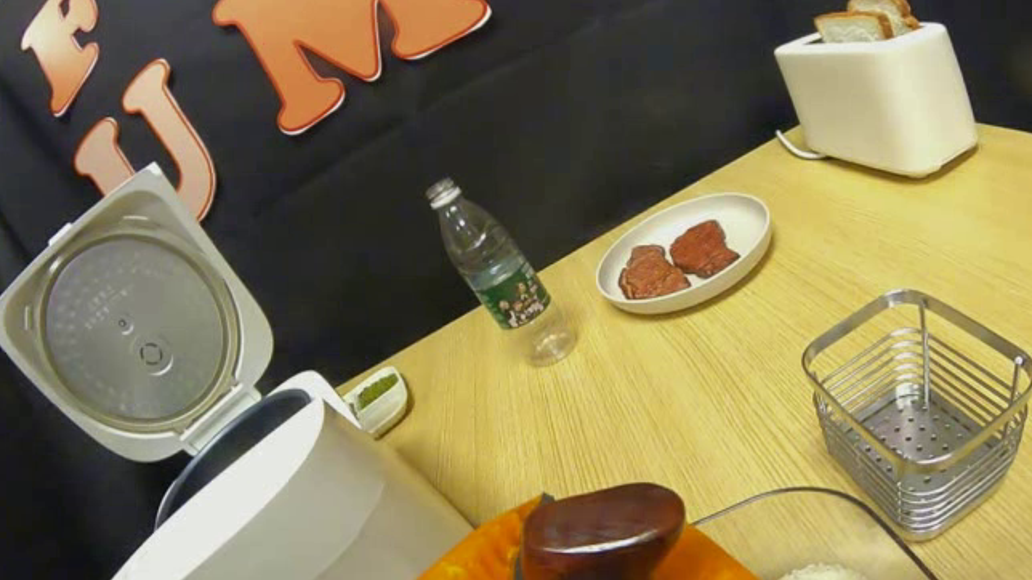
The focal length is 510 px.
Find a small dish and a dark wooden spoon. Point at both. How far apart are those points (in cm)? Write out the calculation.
Small dish: pixel (737, 209), depth ~ 55.4 cm
Dark wooden spoon: pixel (603, 532), depth ~ 7.9 cm
Difference across the image ~ 22.1 cm
Depth difference = 55.4 - 7.9 = 47.5 cm
Distance = sqrt(difference across the image**2 + depth difference**2) = sqrt(22.1**2 + 47.5**2) = 52.4 cm
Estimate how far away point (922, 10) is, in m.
0.67
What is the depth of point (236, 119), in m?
0.62
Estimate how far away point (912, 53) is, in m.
0.35
